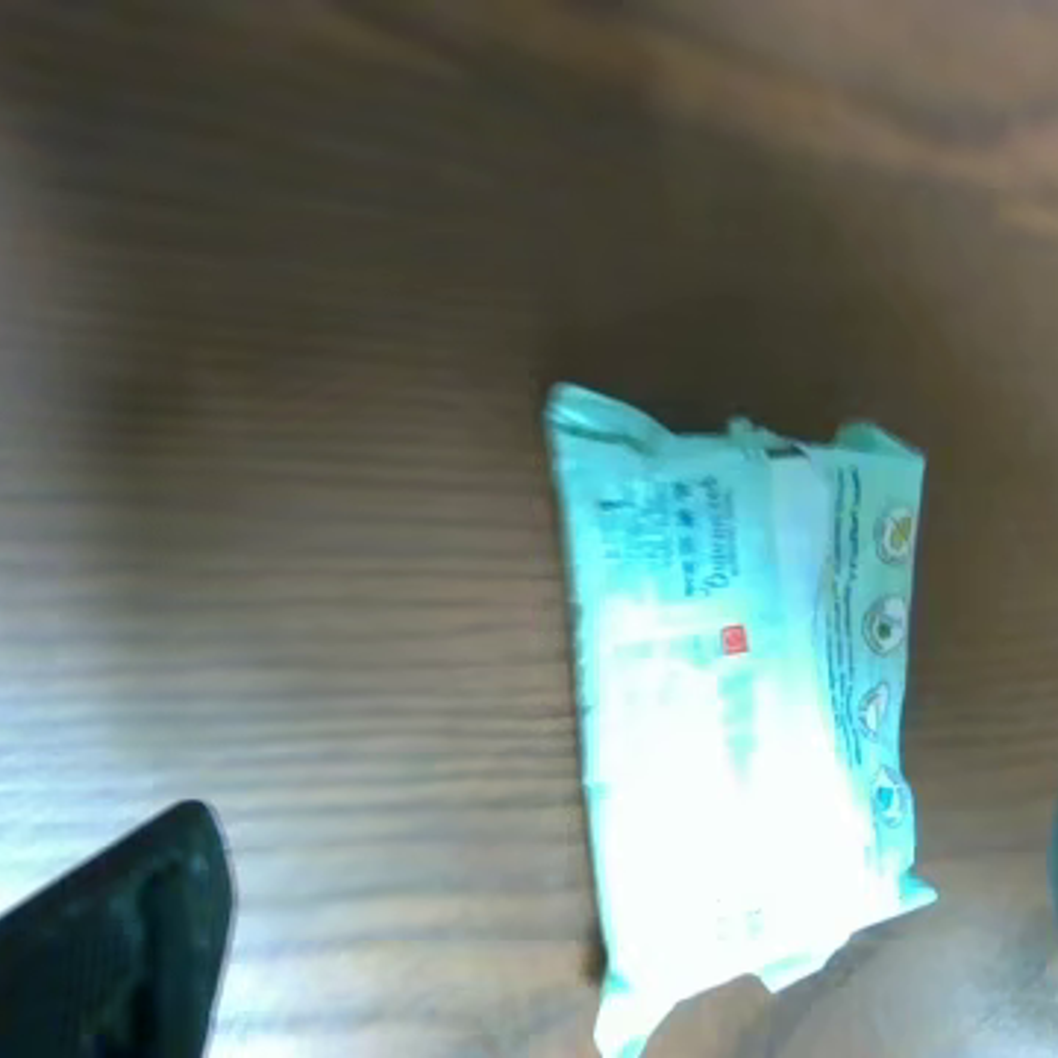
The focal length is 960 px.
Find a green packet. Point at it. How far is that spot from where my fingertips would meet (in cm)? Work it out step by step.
Where the fingertips would meet: pixel (612, 875), depth ≈ 9.5 cm
Green packet: pixel (736, 530), depth ≈ 17.8 cm
Forward = object depth - fingertip depth = 17.8 - 9.5 = 8.3 cm
Right of the fingertips ≈ 2.3 cm
Down from the fingertips ≈ -3.4 cm
Total distance = √(forward² + right² + down²) = √(8.3² + 2.3² + (-3.4)²) = 9.3 cm
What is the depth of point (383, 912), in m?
0.175
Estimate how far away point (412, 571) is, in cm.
17.6
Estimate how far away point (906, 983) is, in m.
0.234
